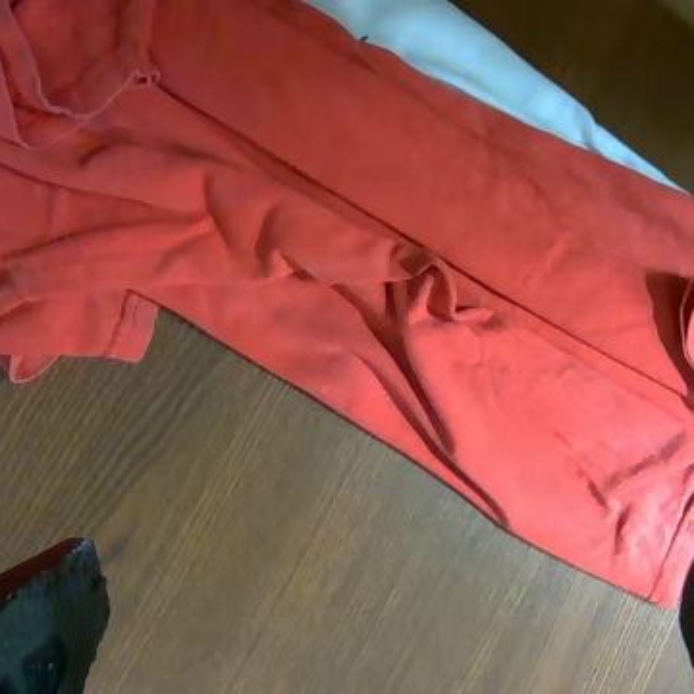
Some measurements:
For the fingers to point straight at the coral garment at pixel (101, 160), how much horizontal and vertical travel is needed?

left: 129mm, then up: 31mm

How much more must the gripper move forward for its fingers to be level with the coral garment at pixel (101, 160)?

roughly 207mm

